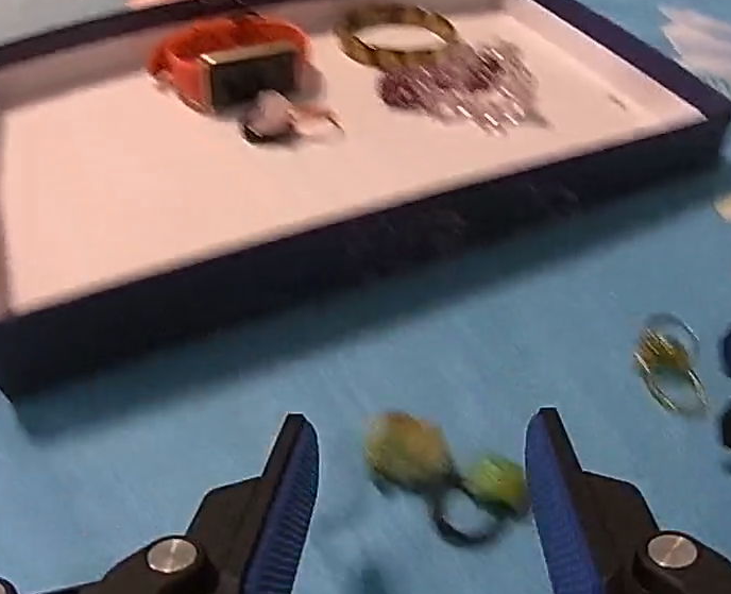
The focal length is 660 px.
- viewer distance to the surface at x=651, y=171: 24.0 cm
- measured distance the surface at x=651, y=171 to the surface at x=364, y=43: 16.4 cm
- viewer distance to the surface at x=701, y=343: 19.2 cm
